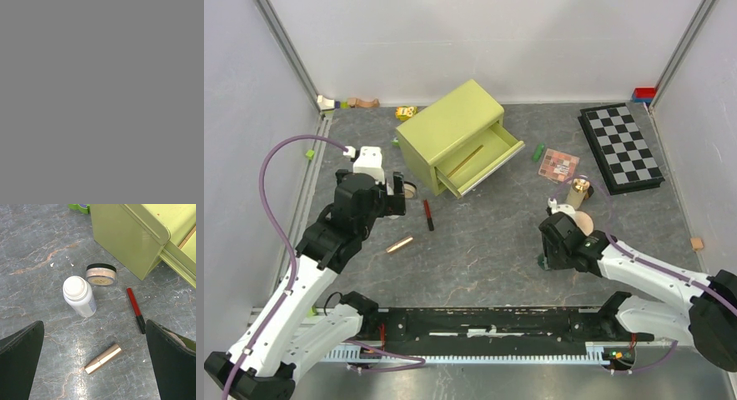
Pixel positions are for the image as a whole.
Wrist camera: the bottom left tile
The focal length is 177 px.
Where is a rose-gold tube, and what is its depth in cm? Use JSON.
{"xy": [103, 358], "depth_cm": 34.0}
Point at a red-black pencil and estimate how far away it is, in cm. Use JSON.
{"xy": [135, 309], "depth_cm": 36.3}
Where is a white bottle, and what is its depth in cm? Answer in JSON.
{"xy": [79, 296], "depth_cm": 23.9}
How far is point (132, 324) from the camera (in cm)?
36.7
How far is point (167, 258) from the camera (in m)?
0.291
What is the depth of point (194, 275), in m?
0.274
